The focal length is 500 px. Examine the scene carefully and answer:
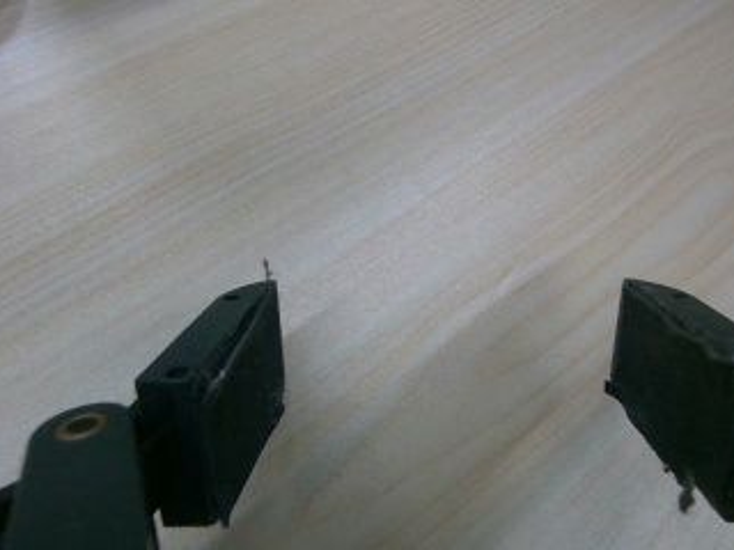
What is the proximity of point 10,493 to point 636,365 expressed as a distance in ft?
0.303

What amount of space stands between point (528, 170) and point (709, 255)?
56 mm

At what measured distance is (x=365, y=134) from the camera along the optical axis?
139 mm

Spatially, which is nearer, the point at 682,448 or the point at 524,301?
the point at 682,448

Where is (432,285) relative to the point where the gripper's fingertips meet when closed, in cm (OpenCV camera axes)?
(-0.3, -0.5, 1.2)

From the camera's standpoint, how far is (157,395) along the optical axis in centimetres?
6.6

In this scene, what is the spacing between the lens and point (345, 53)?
0.489ft

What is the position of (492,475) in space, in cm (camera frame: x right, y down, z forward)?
(2.8, 4.4, 10.8)

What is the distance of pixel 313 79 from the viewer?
5.70 inches

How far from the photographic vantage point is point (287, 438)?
0.359ft

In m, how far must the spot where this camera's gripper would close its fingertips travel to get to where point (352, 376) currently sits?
0.028

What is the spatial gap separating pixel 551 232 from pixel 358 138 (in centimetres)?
5.9

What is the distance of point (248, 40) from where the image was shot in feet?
0.487

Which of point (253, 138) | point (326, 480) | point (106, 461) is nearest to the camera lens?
point (106, 461)

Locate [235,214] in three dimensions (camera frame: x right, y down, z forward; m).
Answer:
(-0.033, -0.015, 0.128)

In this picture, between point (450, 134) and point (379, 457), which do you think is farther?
point (450, 134)

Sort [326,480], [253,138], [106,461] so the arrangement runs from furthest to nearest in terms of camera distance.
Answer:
[253,138], [326,480], [106,461]

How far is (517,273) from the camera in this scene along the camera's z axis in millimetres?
126

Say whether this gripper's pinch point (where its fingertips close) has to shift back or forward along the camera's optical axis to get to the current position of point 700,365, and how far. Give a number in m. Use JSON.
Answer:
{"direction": "back", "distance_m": 0.045}

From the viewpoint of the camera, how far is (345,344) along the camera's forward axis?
11.7 cm

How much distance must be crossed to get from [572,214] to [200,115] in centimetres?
10.5

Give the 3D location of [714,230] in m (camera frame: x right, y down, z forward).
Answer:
(0.099, -0.013, 0.133)

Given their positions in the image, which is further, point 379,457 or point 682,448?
point 379,457

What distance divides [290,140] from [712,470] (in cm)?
11.8

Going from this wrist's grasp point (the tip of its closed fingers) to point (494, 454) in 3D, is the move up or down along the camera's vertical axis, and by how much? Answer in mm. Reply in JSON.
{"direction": "down", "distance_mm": 33}

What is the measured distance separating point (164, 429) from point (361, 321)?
6.0 centimetres

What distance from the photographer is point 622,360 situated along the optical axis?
0.089 m
